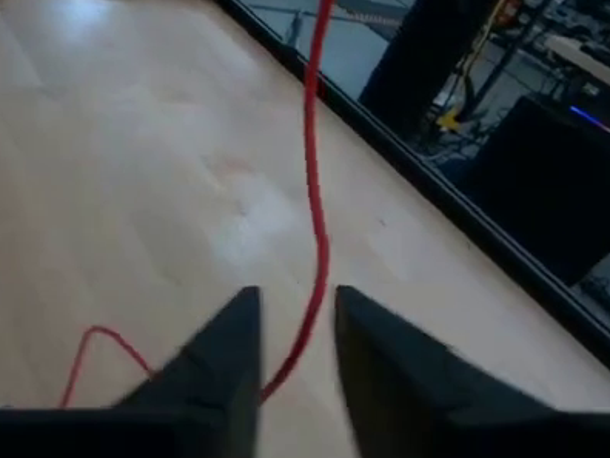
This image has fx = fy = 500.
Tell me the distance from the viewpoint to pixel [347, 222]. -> 41.4 cm.
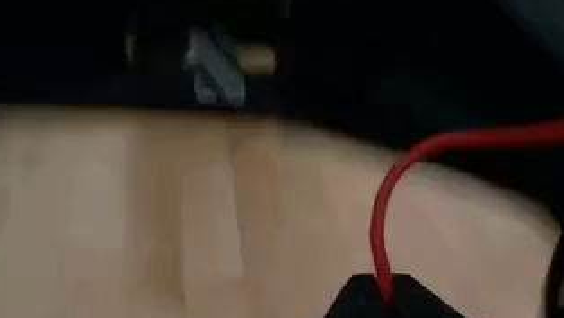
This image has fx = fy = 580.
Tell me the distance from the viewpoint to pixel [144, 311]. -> 38.8 cm.
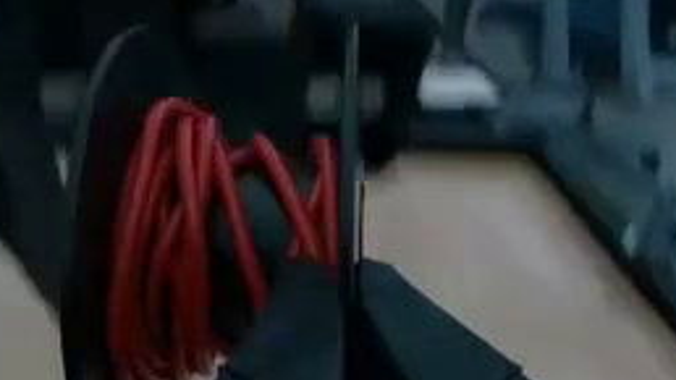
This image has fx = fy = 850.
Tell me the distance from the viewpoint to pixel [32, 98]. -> 21.3 cm.
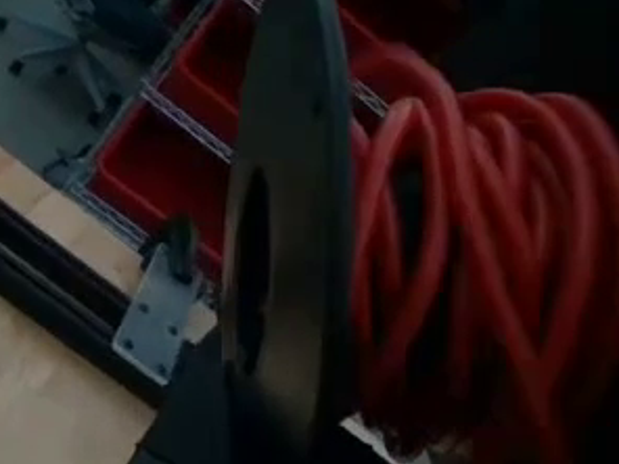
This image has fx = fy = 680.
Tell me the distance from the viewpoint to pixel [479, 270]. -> 8.5 cm.
